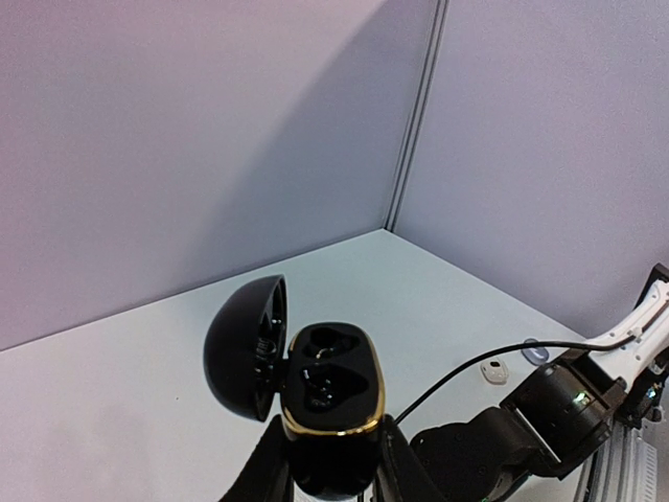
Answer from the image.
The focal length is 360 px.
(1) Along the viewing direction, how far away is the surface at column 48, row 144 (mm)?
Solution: Close to 335 mm.
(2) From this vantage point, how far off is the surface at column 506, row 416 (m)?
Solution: About 0.182 m from the camera.
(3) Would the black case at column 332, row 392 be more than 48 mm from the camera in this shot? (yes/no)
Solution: yes
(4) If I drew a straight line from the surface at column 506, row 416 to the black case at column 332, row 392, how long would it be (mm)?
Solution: The distance is about 164 mm.
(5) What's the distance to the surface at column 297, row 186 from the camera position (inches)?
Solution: 28.5 in, roughly.
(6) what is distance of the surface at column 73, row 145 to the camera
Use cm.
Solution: Maybe 36.3 cm.
